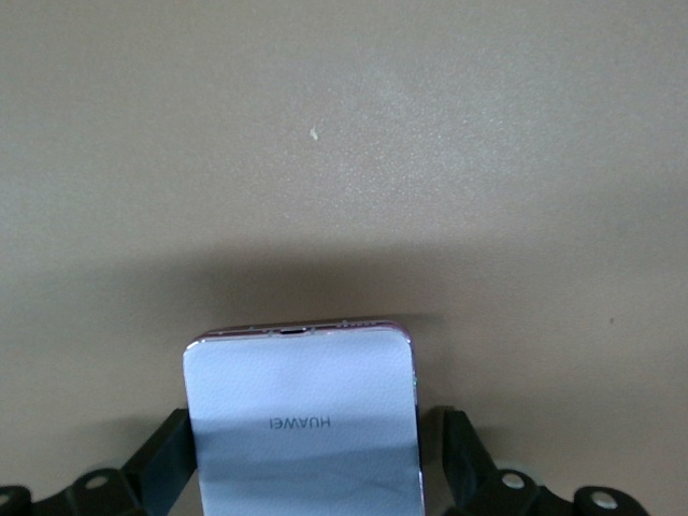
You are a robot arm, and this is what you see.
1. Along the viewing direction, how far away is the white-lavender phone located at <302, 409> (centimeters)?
12.7 centimetres.
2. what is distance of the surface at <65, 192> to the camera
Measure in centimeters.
13.9 centimetres.
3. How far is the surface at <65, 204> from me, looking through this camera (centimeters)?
14.0 centimetres.
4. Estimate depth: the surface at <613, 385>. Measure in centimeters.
14.2 centimetres.
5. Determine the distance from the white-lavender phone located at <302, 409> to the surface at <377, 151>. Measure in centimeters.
8.5 centimetres.
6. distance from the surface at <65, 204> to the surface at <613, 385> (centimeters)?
19.7 centimetres.
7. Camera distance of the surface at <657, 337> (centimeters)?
13.9 centimetres.
